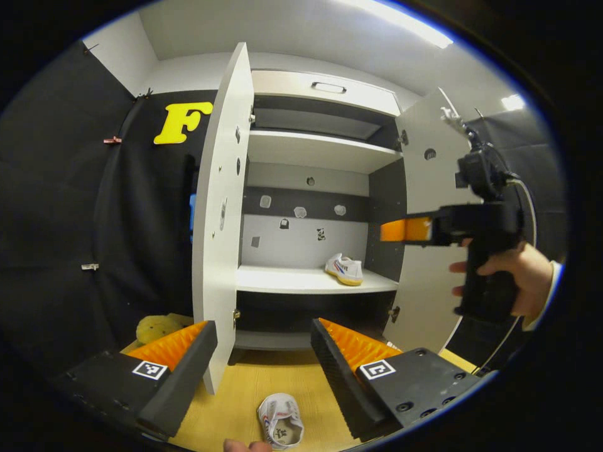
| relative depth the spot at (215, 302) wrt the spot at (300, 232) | -49.4 cm |
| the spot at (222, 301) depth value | 31.0 cm |
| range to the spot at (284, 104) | 53.0 cm |
